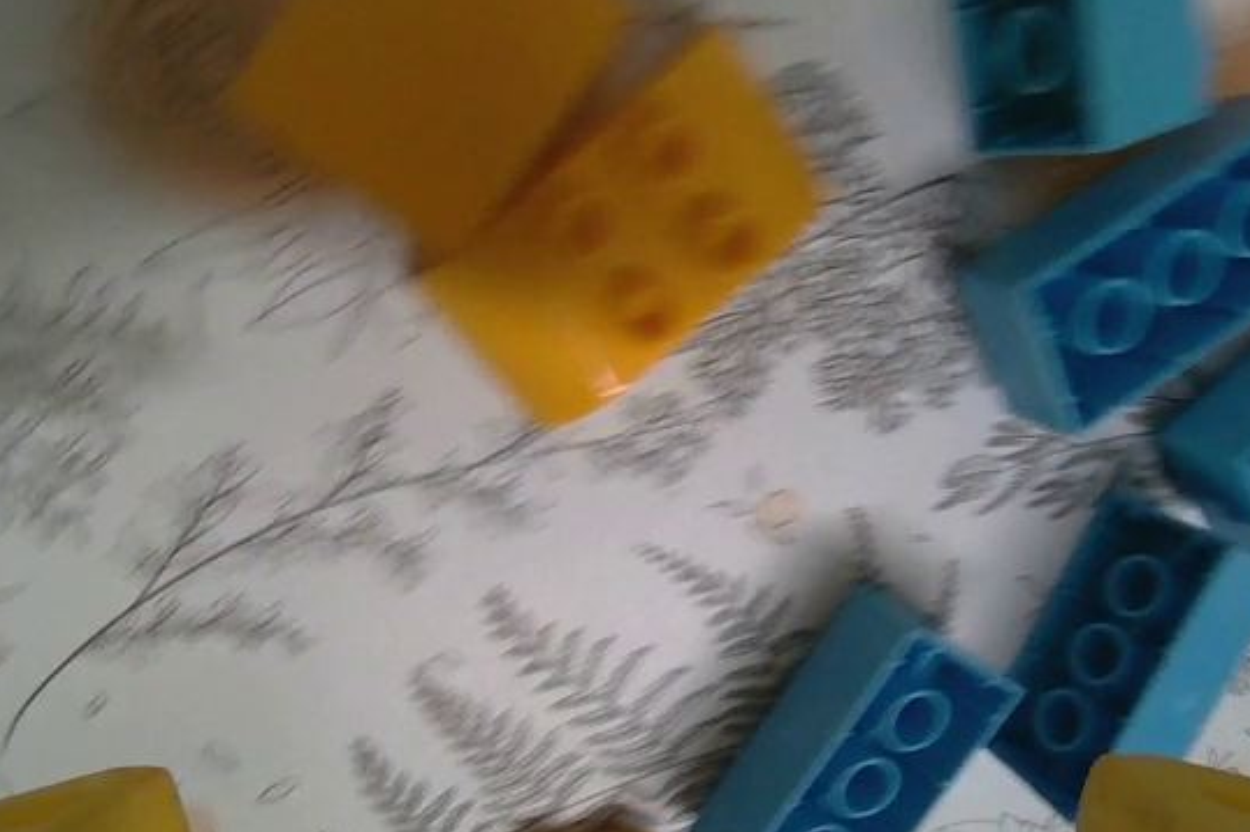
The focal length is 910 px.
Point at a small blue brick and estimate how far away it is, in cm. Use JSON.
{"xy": [882, 714], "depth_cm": 16.8}
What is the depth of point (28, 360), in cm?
13.2
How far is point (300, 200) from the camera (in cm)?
13.5
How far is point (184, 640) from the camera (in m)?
0.151
